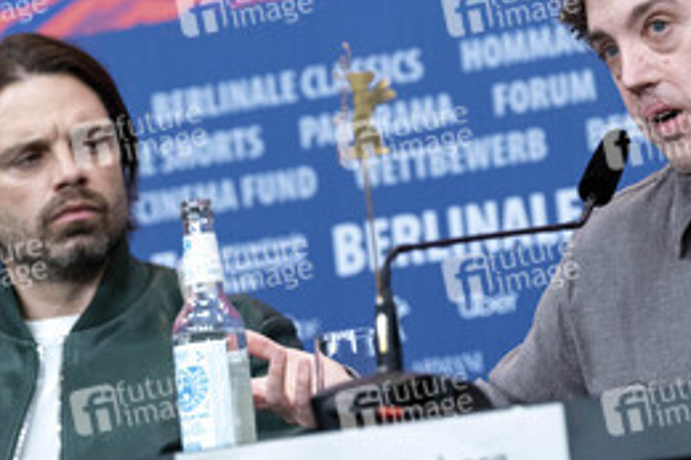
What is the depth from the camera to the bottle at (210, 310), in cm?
320.0
